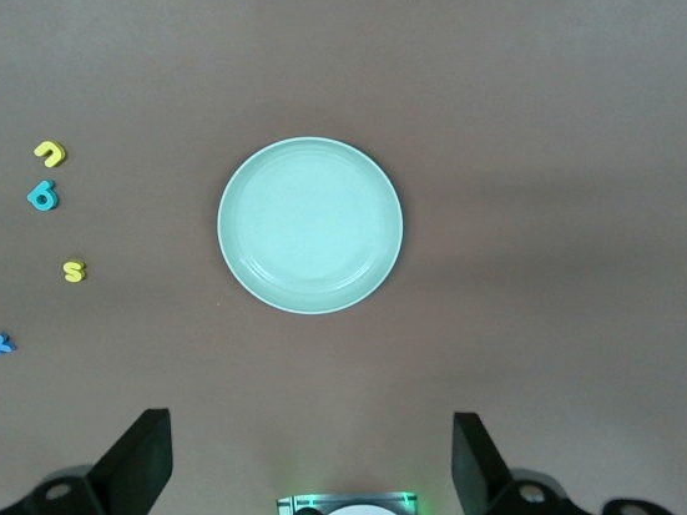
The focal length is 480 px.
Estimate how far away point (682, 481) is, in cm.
68.6
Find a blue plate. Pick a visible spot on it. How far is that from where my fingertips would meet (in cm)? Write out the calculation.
Where the fingertips would meet: at (316, 423), depth ≈ 16.4 cm
Blue plate: at (311, 220), depth ≈ 53.9 cm
Forward = object depth − fingertip depth = 53.9 − 16.4 = 37.5 cm
Right of the fingertips ≈ -3.1 cm
Down from the fingertips ≈ -9.0 cm
Total distance = √(forward² + right² + down²) = √(37.5² + (-3.1)² + (-9.0)²) = 38.7 cm
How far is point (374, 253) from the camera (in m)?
0.547
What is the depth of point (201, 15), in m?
0.470
